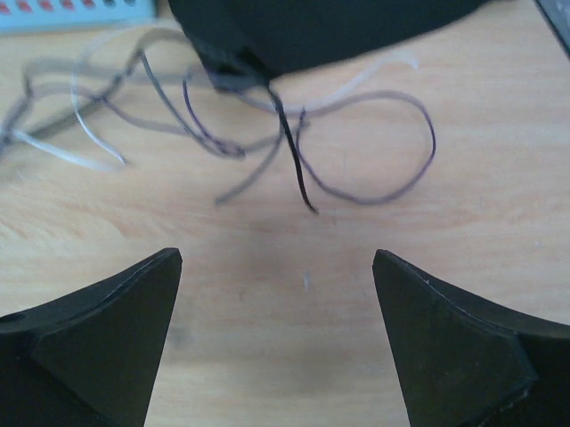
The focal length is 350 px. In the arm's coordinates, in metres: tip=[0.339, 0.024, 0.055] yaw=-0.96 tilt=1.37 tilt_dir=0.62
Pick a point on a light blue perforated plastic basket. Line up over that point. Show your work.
Light blue perforated plastic basket: at (20, 15)
Where the gripper would land: (277, 290)
Offset right in the picture ≈ -0.193 m
Offset up in the picture ≈ 0.197 m
Picture right, in the arm's axes = (cos(yaw), sin(yaw)) = (cos(-0.96), sin(-0.96)) = (0.574, -0.819)
Picture up, in the arm's axes = (-sin(yaw), cos(yaw)) = (0.819, 0.574)
Move = offset right * picture right + offset up * picture up = -0.193 * (0.574, -0.819) + 0.197 * (0.819, 0.574) = (0.051, 0.271) m
Target = tip + move = (0.339, 0.024) + (0.051, 0.271) = (0.390, 0.295) m
Length of the move = sqrt(0.051^2 + 0.271^2) = 0.276 m
Lined up already (within 0.02 m)? 0.276 >= 0.02, so no
